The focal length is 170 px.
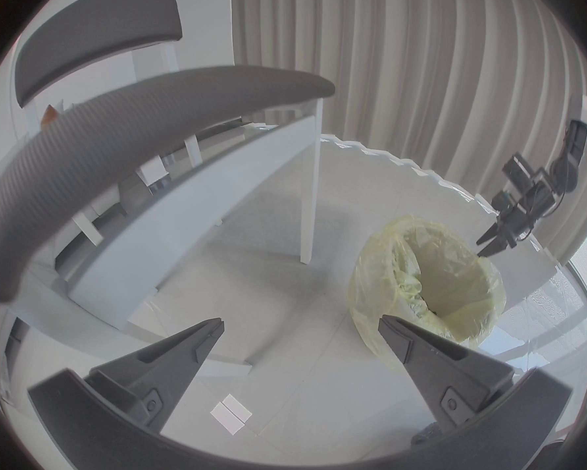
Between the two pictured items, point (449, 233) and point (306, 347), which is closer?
point (449, 233)

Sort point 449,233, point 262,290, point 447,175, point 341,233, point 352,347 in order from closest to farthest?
point 449,233
point 352,347
point 262,290
point 341,233
point 447,175

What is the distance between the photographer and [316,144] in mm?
280

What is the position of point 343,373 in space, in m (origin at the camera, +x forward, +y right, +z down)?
(0.320, 0.116, 0.325)

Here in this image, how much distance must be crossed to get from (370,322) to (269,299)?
0.292 meters

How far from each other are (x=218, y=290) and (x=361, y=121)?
4.687 feet

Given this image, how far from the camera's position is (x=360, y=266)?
0.297 m

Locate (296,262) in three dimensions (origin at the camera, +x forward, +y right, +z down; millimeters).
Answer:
(544, 11, 88)

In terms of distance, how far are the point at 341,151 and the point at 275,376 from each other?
4.610 ft

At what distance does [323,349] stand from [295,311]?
125mm

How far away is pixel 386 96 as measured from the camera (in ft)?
2.766

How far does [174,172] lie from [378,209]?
4.517 ft

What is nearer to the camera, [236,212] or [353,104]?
[236,212]

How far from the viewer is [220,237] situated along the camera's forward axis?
62.5cm

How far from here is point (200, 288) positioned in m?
0.478

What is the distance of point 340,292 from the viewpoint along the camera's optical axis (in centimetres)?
46.8

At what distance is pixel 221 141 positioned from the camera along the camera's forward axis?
4.927 feet

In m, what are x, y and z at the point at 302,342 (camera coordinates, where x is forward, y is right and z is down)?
(0.377, 0.023, 0.265)

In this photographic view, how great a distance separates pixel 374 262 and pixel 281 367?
0.318 metres

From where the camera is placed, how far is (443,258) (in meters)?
0.284

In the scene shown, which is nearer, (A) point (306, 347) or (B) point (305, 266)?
(A) point (306, 347)

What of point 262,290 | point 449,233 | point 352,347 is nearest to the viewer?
point 449,233

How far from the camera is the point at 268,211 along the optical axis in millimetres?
718
